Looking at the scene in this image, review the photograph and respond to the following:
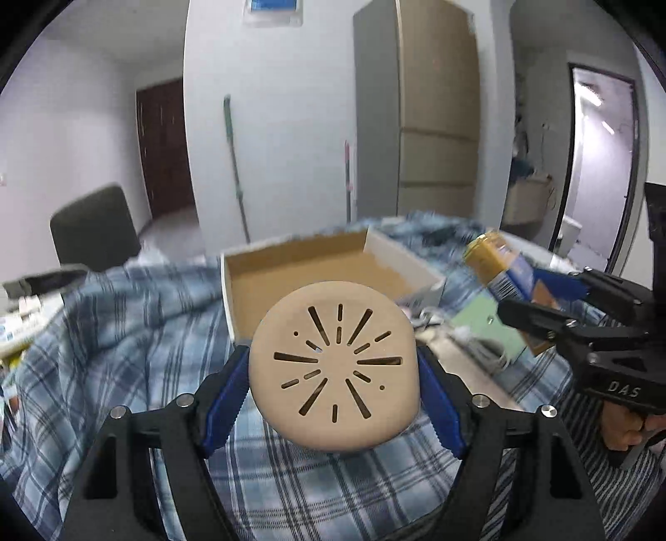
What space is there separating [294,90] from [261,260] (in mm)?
1224

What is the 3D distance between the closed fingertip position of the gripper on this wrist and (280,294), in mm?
210

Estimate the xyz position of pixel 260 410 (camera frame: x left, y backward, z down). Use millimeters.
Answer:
(30, -95, 54)

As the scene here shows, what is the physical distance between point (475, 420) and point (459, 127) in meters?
1.338

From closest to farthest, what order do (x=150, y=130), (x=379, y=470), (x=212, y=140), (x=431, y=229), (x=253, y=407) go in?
(x=379, y=470)
(x=253, y=407)
(x=431, y=229)
(x=212, y=140)
(x=150, y=130)

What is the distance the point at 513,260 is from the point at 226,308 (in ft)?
0.820

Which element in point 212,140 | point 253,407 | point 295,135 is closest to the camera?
point 253,407

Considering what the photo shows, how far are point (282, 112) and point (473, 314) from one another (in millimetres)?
1339

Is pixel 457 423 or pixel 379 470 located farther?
pixel 379 470

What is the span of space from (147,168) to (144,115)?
0.875 metres

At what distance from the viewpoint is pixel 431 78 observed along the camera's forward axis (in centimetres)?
80.5

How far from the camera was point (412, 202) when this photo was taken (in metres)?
1.122

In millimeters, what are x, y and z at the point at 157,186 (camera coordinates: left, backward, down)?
(2659, -3032, -1442)

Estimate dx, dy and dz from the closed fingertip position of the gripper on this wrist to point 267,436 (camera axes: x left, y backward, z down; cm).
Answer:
(5.2, -4.1, 8.8)

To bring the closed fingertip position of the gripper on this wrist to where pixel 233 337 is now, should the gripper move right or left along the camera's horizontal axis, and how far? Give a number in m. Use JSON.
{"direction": "left", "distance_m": 0.085}

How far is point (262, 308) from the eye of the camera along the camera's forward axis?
0.303 metres

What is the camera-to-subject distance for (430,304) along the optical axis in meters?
0.292

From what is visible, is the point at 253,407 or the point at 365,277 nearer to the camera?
the point at 253,407

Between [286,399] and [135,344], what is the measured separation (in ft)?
0.773

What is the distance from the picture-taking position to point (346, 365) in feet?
0.343

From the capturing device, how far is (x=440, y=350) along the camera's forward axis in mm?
231

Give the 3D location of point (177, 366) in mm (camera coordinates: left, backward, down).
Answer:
(164, -223, 90)

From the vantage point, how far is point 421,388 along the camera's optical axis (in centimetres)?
10.1

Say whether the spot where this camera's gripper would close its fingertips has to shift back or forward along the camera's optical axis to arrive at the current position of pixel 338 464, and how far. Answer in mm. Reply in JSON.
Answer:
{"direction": "forward", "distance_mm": 21}

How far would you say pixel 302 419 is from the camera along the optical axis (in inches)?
3.51

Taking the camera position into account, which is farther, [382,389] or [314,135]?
[314,135]

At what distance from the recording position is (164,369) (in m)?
0.214
